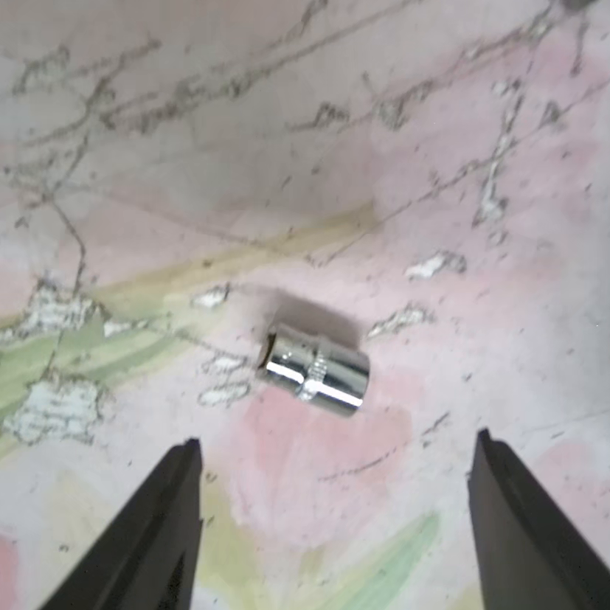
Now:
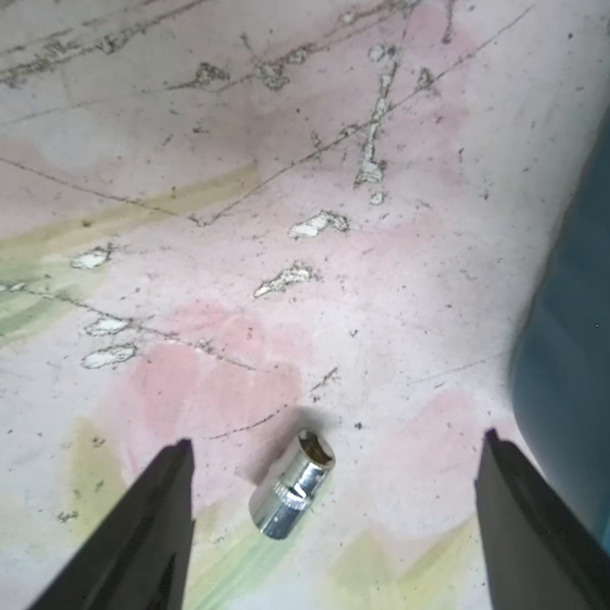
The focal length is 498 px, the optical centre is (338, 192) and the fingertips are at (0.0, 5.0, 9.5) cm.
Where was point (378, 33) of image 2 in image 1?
[502, 67]
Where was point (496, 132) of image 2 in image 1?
out of view
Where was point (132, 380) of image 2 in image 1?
[245, 419]
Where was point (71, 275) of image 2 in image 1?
[190, 314]
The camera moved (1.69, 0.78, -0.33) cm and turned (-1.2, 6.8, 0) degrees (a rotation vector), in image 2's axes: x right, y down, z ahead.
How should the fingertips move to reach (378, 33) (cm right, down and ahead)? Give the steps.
Match in image 1: (502, 67)
Lens distortion: small
With the camera's turn undone = (502, 67) rotated by (1.2, -6.8, 0) degrees = (439, 60)
Shift in x = 439 - 378 = 61 px
Pixels from centre = 439 - 338 = 101 px
Depth = (focal length × move right - pixels from centre × move ahead) / shift = (498 × 1.69 - 101 × (-0.33)) / 61 = (841.62 - (-33.33)) / 61 = 874.95 / 61 = 14.3 cm
Right of the camera ≈ 1.1 cm
Down from the camera ≈ -4.3 cm
From the fingertips = (right, down, depth) - fingertips = (1.1, -4.3, 14.3) - (0.0, 5.0, 9.5) = (1.1, -9.3, 4.8) cm
If I closed now, would that point be between the fingertips? no
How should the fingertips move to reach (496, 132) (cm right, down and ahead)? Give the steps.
Match in image 1: out of view, so can't triangulate
Depth by eye ≈ 15.8 cm
Right of the camera = (x - centre x) × depth / focal length = (496 - 338) × 15.8 / 498 = 5.0 cm
Down from the camera = (y - centre y) × depth / focal length = (132 - 192) × 15.8 / 498 = -1.9 cm
From the fingertips = (right, down, depth) - fingertips = (5.0, -1.9, 15.8) - (0.0, 5.0, 9.5) = (5.0, -6.9, 6.3) cm
If I closed now, would that point be between the fingertips? no
